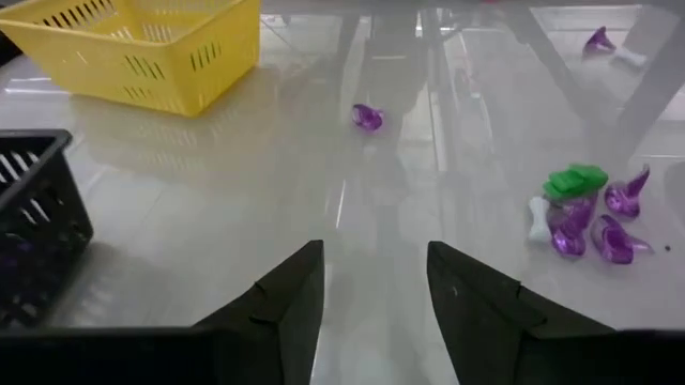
As a diptych made by cutting this image in two, which panel shows the purple cone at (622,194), right or left?
right
After mirroring the image left-to-right, on which side of the gripper, left or right, would the purple cone sit?
left
